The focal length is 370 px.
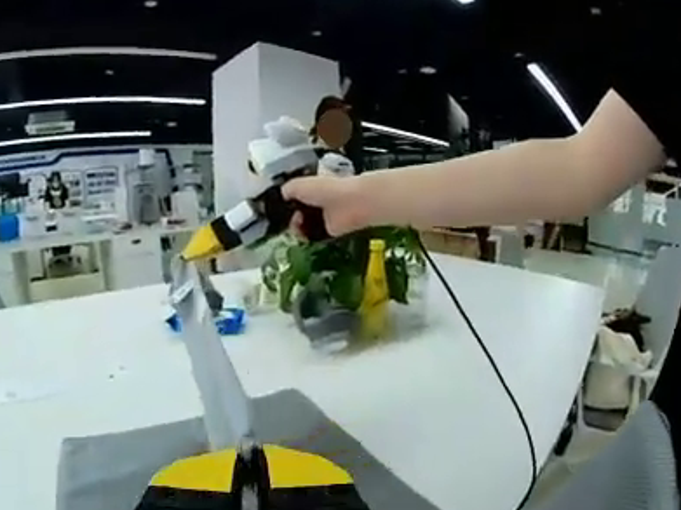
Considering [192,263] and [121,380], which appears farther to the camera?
[121,380]

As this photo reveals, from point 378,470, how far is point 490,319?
66.3 cm

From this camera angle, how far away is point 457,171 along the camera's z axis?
33.5cm

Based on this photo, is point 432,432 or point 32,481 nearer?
point 32,481

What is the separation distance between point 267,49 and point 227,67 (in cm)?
69.2

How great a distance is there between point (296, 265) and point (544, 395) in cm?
58.5

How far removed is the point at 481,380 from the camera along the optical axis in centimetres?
60.7

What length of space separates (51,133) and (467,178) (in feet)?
20.882

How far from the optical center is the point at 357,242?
77.0 cm

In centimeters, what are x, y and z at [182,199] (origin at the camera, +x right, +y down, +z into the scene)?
(-153.8, -57.0, 336.1)

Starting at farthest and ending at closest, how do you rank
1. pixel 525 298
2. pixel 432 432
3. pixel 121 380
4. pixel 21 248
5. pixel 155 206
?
pixel 155 206 → pixel 21 248 → pixel 525 298 → pixel 121 380 → pixel 432 432

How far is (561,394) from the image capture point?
1.792 ft

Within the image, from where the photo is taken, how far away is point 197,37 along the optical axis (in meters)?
3.139

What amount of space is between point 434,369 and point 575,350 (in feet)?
1.300

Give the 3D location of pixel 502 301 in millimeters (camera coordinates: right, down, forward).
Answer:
(520, 137, 1082)

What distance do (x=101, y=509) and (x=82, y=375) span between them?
34.5cm

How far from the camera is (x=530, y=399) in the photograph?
53.8 cm

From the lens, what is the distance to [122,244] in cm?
249.3

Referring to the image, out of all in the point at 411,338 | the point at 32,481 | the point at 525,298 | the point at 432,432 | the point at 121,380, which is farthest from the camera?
the point at 525,298

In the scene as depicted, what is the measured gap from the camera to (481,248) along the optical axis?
7.542 ft

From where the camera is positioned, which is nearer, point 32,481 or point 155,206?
point 32,481

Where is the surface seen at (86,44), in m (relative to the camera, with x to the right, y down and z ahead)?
(-2.435, -2.271, 2.653)

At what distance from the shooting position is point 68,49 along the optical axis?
2622mm
